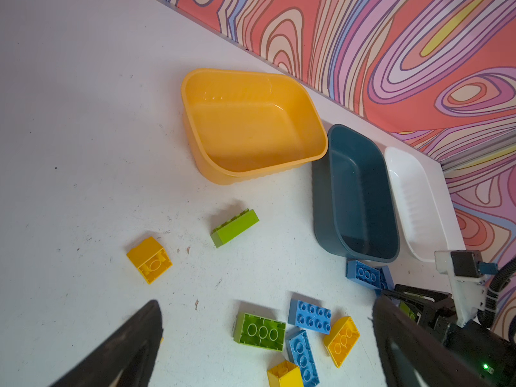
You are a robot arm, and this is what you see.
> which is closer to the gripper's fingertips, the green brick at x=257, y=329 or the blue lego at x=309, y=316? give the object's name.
the green brick
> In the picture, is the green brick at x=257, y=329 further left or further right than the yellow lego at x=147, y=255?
right
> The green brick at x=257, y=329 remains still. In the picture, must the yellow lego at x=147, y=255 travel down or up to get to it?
down
